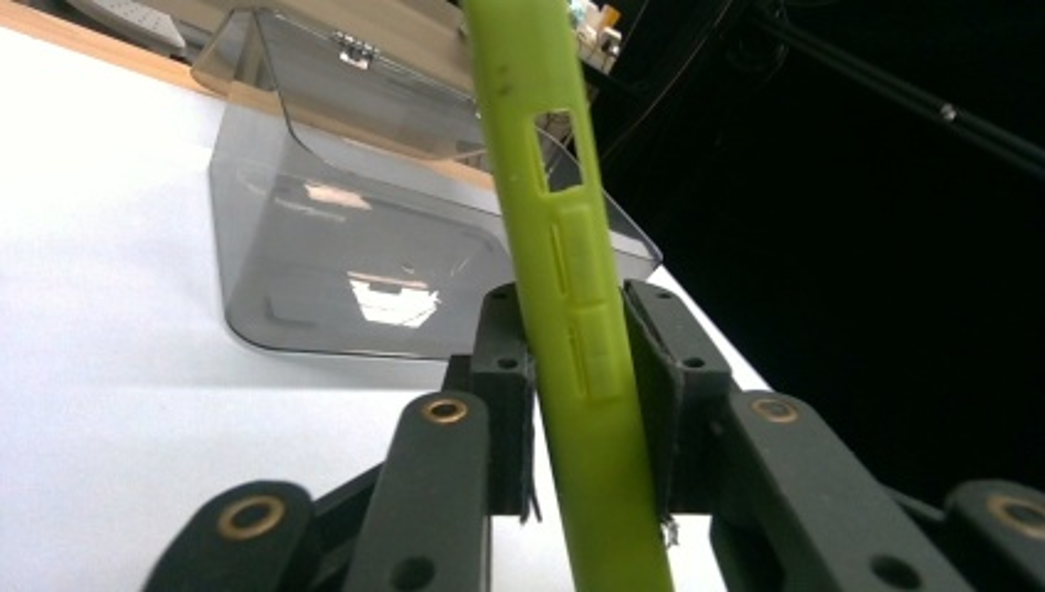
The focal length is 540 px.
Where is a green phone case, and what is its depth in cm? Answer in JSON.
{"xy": [521, 35], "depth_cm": 7.8}
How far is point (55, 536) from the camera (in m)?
0.152
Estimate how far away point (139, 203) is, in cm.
26.8
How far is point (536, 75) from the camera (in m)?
0.079
